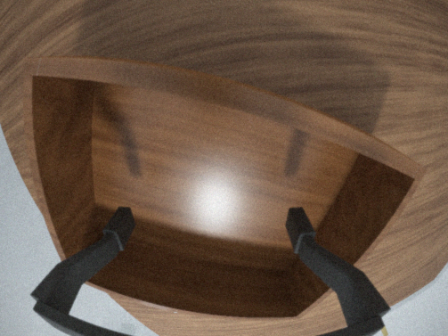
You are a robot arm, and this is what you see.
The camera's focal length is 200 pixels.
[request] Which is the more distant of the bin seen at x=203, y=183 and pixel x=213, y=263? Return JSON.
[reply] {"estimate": "pixel x=213, y=263"}
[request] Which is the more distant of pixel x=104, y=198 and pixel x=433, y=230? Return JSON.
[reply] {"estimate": "pixel x=433, y=230"}
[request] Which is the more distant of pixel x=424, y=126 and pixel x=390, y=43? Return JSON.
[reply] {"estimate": "pixel x=424, y=126"}
